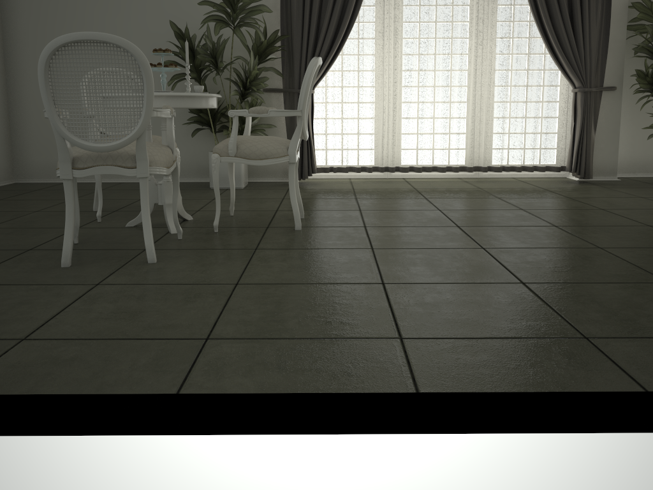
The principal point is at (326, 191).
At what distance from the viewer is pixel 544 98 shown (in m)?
5.82

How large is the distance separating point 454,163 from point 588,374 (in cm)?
444

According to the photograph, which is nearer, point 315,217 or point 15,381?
point 15,381

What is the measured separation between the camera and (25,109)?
589cm

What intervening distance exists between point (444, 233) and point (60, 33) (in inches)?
181

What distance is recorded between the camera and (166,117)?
2.74 m

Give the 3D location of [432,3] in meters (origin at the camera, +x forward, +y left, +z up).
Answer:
(5.69, -1.07, 1.90)

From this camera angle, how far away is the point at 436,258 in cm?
277

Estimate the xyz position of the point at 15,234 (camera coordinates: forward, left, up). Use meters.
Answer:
(3.37, 1.86, -0.26)

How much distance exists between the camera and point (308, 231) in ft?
11.2

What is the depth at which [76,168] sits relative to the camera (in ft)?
8.59

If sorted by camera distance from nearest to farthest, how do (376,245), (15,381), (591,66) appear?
1. (15,381)
2. (376,245)
3. (591,66)

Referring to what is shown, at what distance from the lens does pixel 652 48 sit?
534 centimetres

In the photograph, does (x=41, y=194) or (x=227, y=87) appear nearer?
(x=41, y=194)

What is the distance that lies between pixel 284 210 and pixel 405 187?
166cm

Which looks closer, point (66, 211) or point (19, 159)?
point (66, 211)

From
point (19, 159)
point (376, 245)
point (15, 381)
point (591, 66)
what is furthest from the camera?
point (19, 159)

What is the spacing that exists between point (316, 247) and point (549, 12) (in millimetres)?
3943

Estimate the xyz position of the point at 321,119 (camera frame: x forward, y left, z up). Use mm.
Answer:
(5823, 56, 746)

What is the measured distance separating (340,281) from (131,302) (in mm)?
843

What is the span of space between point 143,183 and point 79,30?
387cm

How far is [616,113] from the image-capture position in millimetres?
5867

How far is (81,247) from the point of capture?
120 inches
